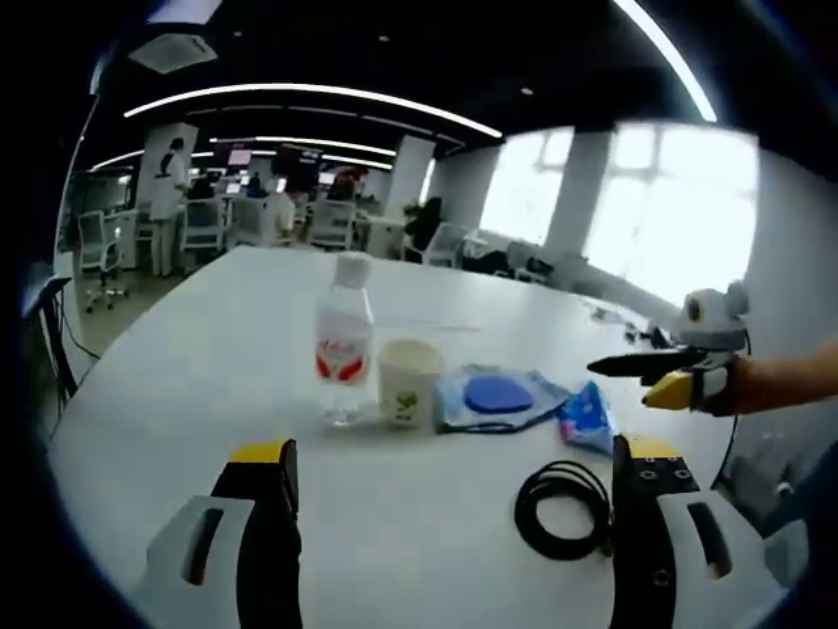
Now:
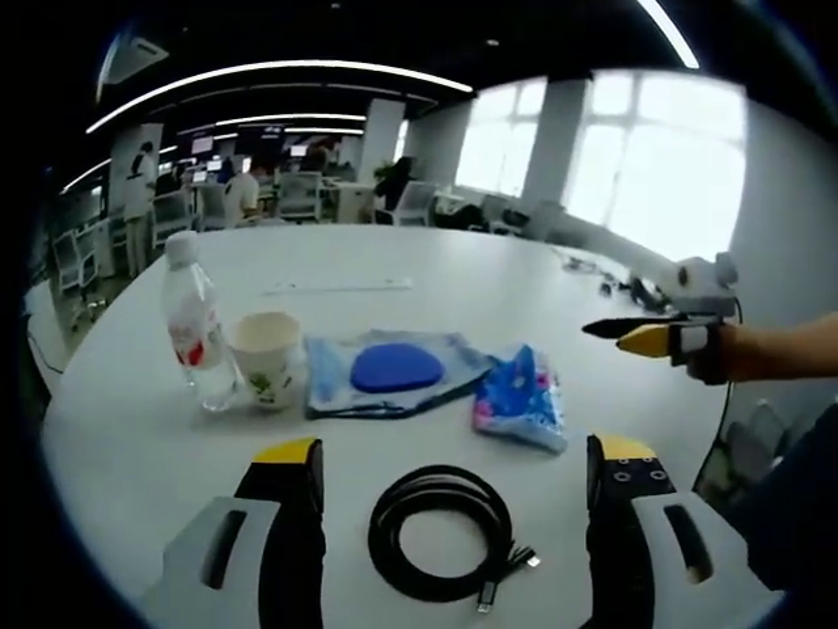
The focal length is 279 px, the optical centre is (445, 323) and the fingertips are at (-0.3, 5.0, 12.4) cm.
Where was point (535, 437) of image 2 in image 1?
[608, 445]
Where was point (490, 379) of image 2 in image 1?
[568, 406]
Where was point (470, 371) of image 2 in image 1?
[553, 400]
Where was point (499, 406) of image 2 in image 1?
[580, 425]
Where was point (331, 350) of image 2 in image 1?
[445, 378]
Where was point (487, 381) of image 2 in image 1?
[566, 408]
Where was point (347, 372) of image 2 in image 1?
[461, 397]
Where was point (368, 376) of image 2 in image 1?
[481, 401]
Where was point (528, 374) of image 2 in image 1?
[595, 401]
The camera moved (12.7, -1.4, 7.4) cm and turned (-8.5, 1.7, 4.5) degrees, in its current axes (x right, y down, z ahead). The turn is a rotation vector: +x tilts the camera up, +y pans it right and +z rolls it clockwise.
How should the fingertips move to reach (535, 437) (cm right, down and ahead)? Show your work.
Match in image 1: (608, 445)
Lens distortion: too large to triangulate
Depth ≈ 25.0 cm
Right of the camera ≈ 8.9 cm
Down from the camera ≈ 11.3 cm
Offset = (right, down, depth) - fingertips = (8.9, 11.3, 25.0) - (-0.3, 5.0, 12.4) = (9.2, 6.3, 12.6) cm
Would closing now pinch that exact spot? no
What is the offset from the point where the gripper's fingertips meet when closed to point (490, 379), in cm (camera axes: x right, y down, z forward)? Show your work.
Match in image 1: (568, 406)
Lens distortion: too large to triangulate
Depth ≈ 32.7 cm
Right of the camera = (x - centre x) × depth / focal length = (490 - 445) × 32.7 / 279 = 5.3 cm
Down from the camera = (y - centre y) × depth / focal length = (379 - 323) × 32.7 / 279 = 6.6 cm
Offset = (right, down, depth) - fingertips = (5.3, 6.6, 32.7) - (-0.3, 5.0, 12.4) = (5.6, 1.6, 20.3) cm
Would closing now pinch that exact spot? no
